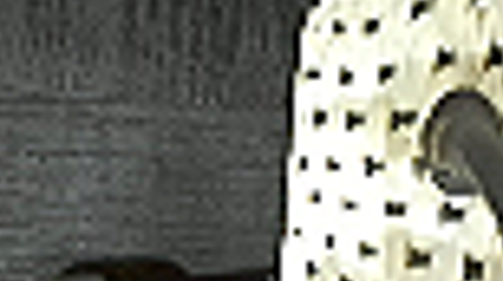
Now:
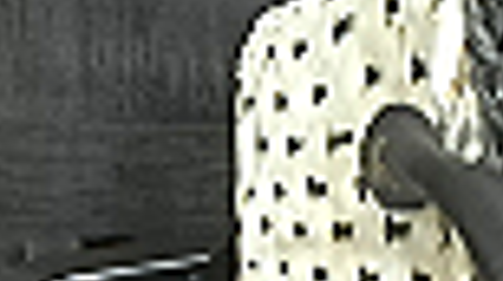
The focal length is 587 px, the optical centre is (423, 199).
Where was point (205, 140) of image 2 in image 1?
[275, 136]
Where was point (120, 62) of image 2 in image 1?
[177, 18]
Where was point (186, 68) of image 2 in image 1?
[263, 36]
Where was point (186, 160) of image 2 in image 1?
[247, 161]
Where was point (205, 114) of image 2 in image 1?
[279, 101]
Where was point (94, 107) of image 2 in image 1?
[135, 80]
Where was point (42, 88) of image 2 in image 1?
[66, 46]
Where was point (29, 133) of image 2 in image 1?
[42, 111]
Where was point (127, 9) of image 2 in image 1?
out of view
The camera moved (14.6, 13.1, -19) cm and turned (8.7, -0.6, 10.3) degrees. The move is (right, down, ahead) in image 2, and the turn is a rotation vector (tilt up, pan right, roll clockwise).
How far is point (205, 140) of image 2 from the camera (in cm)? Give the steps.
Same point in image 1: (275, 136)
Lens distortion: small
Without the rotation = (275, 136) rotated by (-8.7, 0.6, -10.3) degrees = (281, 252)
Disparity in y = 252 - 140 = 112 px
Pixels from centre = 252 - 199 = 53 px
Depth = (focal length × move down - pixels from centre × move ahead) / disparity = (587 × 13.1 - 53 × (-19)) / 112 = (7689.7 - (-1007)) / 112 = 8696.7 / 112 = 77.6 cm
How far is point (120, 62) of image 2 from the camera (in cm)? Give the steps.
Same point in image 1: (177, 18)
Lens distortion: small
Without the rotation = (177, 18) rotated by (-8.7, 0.6, -10.3) degrees = (171, 156)
Disparity in y = 156 - 62 = 94 px
Pixels from centre = 156 - 199 = -43 px
Depth = (focal length × move down - pixels from centre × move ahead) / disparity = (587 × 13.1 - (-43) × (-19)) / 94 = (7689.7 - 817) / 94 = 6872.7 / 94 = 73.1 cm
